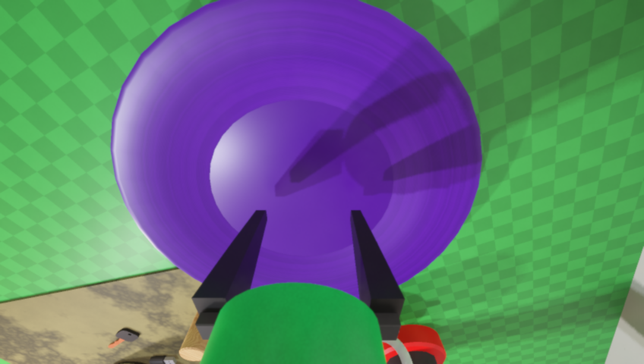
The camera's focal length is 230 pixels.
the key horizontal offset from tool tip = 231 mm to the left
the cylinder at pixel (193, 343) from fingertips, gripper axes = 118 mm to the left; 150 mm down; 16 mm back
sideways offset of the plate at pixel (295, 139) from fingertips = 8 mm to the left
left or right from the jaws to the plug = left
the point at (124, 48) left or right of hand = left
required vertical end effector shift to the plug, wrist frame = 256 mm down
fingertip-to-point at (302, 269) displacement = 9 mm to the left; 77 mm down; 15 mm forward
